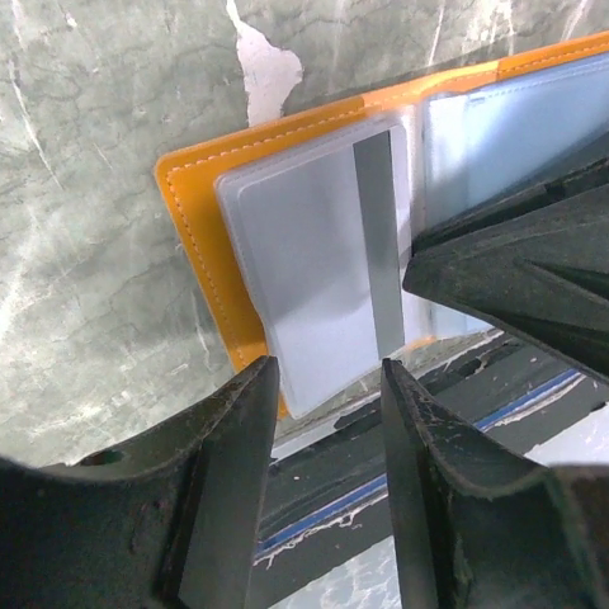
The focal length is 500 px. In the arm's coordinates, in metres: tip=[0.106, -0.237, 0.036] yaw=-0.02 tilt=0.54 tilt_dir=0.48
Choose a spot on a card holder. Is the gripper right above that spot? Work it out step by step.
Card holder: at (188, 171)
Going straight down, the gripper lands at: (322, 330)
Gap right in the picture ≈ -0.031 m
Gap up in the picture ≈ 0.057 m
Picture right, in the arm's axes = (cos(yaw), sin(yaw)) = (cos(-0.02), sin(-0.02)) = (1.000, -0.020)
Picture up, in the arm's axes = (-sin(yaw), cos(yaw)) = (0.020, 1.000)
Move = gap right × picture right + gap up × picture up = -0.031 × (1.000, -0.020) + 0.057 × (0.020, 1.000) = (-0.030, 0.058) m
New position = tip + move = (0.106, -0.237) + (-0.030, 0.058) = (0.076, -0.179) m
Length of the move = √((-0.030)² + 0.058²) = 0.065 m
Lined up (within 0.02 m)? 0.065 ≥ 0.02, so no
